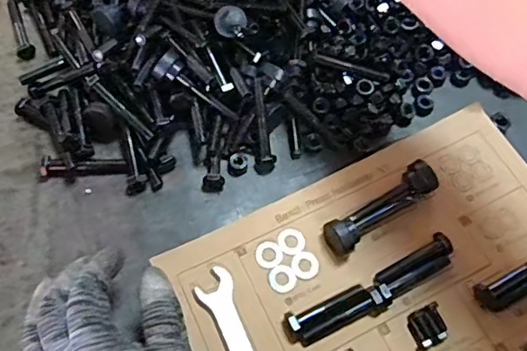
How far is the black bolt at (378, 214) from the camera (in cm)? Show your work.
Opposite edges: (328, 247), (431, 167)
Actual size ≈ 9.9 cm
Size in pixels = √((431 − 328)² + (247 − 167)²) = 130 px
Focal length ≈ 550 px
Depth = focal length × actual size ÷ size in pixels = 550 × 9.9 ÷ 130 = 41.9 cm
